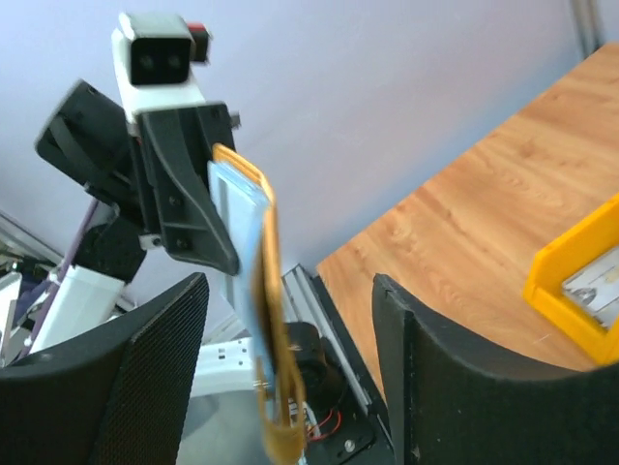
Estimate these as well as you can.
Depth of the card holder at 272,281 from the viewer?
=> It's 21.0 centimeters away.
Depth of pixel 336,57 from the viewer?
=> It's 69.5 centimeters away.
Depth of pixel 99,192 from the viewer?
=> It's 34.6 centimeters away.
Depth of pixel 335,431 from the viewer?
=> It's 58.0 centimeters away.
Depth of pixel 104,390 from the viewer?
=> It's 7.2 centimeters away.
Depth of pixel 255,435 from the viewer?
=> It's 66.2 centimeters away.
